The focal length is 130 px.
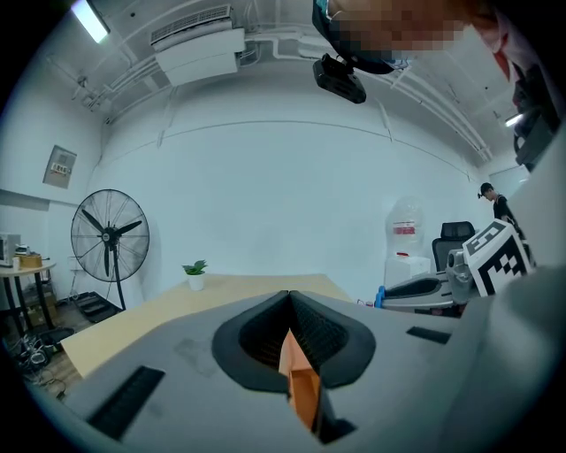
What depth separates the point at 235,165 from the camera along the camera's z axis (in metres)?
0.999

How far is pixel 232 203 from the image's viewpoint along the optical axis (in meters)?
0.981

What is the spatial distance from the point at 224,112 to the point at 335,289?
177.7cm

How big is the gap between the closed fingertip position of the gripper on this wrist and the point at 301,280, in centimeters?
81.7

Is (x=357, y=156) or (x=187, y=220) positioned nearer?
(x=187, y=220)

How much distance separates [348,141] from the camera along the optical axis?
1080mm

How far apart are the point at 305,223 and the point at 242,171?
650 mm

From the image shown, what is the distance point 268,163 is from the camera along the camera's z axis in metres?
1.017

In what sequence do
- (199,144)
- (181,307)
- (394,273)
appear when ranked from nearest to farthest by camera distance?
(181,307)
(394,273)
(199,144)

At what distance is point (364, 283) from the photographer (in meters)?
1.009

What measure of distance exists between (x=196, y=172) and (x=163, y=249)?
73.0cm

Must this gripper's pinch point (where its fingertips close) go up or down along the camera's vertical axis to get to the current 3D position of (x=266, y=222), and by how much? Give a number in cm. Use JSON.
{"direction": "up", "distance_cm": 8.8}

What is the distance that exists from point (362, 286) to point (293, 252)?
0.678 meters

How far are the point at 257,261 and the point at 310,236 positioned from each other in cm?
44.1

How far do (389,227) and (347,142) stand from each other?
882mm

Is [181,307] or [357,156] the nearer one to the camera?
[181,307]

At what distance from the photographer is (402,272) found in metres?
0.815

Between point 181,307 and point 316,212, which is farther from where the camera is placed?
point 316,212

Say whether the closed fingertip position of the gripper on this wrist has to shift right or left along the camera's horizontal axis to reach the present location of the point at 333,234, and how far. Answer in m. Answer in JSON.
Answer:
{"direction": "right", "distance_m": 0.368}

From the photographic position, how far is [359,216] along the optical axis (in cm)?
103.6

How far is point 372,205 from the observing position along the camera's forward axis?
1051 mm

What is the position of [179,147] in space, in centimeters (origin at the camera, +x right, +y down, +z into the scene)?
(-101.8, -76.9, 97.6)

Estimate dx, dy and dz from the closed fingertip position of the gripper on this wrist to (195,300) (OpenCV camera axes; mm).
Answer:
(-431, 292, 405)

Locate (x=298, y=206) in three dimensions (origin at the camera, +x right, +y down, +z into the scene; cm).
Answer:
(9.6, -15.7, 101.1)

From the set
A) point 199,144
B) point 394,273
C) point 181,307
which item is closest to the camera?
point 181,307

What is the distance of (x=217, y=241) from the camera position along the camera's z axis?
0.959 meters

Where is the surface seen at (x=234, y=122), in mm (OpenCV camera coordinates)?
(-479, -984, 1024)
